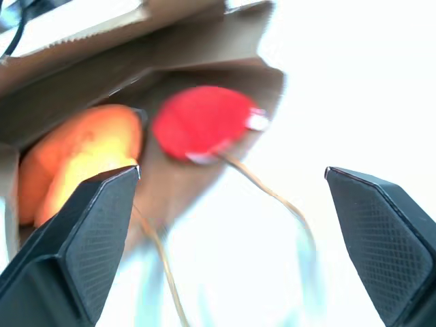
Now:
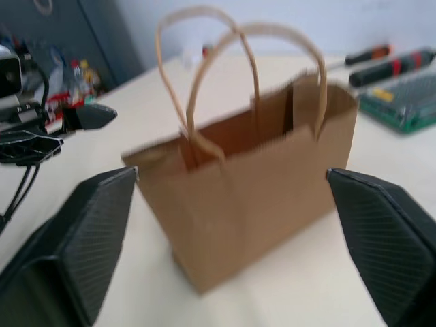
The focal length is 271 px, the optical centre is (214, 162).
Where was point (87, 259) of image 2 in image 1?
on the gripper
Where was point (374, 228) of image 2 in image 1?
on the gripper
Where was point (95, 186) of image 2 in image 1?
on the gripper
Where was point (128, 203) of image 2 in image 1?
on the gripper
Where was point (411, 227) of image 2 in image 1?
on the gripper
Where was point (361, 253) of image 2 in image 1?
on the gripper
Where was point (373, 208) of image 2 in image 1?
on the gripper
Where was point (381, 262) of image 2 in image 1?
on the gripper
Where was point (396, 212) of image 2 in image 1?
on the gripper
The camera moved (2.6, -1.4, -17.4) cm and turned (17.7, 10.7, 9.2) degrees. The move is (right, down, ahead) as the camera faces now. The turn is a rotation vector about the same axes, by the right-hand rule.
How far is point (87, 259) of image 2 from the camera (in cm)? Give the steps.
In image 1: it moves with the camera, so can't triangulate
Estimated depth ≈ 6.3 cm
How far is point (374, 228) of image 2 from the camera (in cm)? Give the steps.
In image 1: it moves with the camera, so can't triangulate
Estimated depth ≈ 7.3 cm
